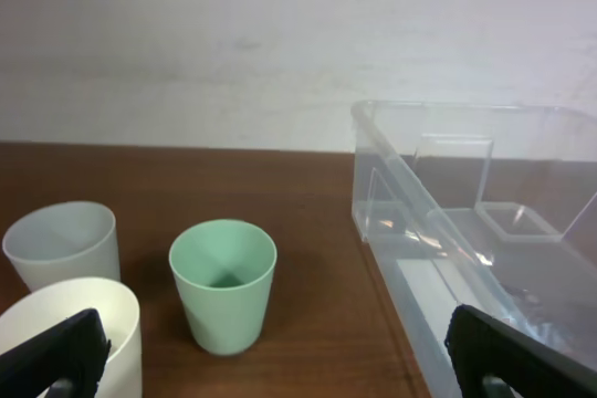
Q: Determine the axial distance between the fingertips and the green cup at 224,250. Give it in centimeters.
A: 18.2 centimeters
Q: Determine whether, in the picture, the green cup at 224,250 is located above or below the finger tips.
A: above
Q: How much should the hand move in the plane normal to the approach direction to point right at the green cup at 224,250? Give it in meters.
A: 0.046 meters to the left, then 0.098 meters down
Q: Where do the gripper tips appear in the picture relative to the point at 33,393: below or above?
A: above
